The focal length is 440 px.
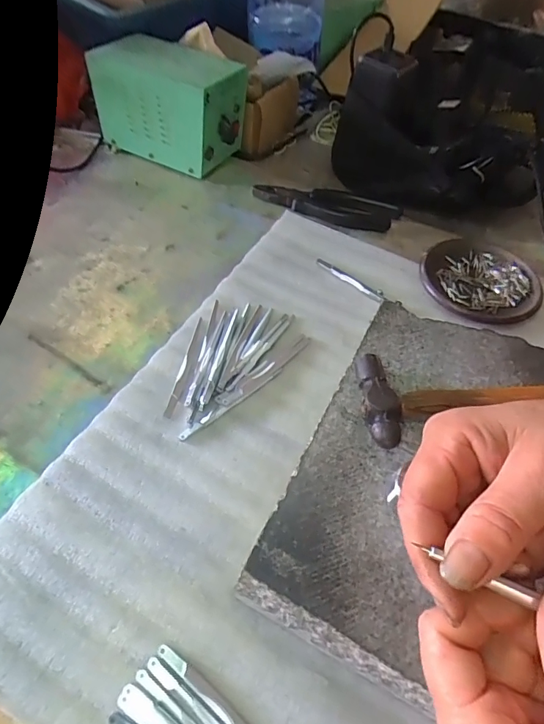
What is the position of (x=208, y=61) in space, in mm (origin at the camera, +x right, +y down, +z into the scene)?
(-72, -343, 503)

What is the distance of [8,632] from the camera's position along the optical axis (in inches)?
10.25

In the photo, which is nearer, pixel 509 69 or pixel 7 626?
pixel 7 626

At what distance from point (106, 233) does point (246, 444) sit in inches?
11.64

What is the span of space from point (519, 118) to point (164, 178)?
52.9 cm

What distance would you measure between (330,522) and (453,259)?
32.3 centimetres

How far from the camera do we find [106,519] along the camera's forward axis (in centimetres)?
29.9

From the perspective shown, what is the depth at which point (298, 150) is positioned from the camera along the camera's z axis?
2.029ft

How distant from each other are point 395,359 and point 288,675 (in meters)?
0.211

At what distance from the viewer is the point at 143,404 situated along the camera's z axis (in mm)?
350

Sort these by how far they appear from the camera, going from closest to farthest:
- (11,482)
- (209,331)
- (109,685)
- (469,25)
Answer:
1. (109,685)
2. (11,482)
3. (209,331)
4. (469,25)

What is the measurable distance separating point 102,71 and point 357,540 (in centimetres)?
55.9

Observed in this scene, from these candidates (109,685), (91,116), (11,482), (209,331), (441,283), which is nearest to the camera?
(109,685)

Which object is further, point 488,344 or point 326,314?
point 326,314

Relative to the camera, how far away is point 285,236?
0.473m

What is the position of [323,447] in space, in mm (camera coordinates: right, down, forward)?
(32, 54, 277)

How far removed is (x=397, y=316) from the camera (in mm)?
343

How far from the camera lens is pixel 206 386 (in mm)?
353

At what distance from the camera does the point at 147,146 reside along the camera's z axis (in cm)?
54.7

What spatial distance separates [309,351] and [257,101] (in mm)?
365

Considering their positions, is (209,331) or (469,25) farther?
(469,25)

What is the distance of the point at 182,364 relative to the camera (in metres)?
0.373

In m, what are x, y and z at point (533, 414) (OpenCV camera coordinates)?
(0.113, 0.023, 0.189)
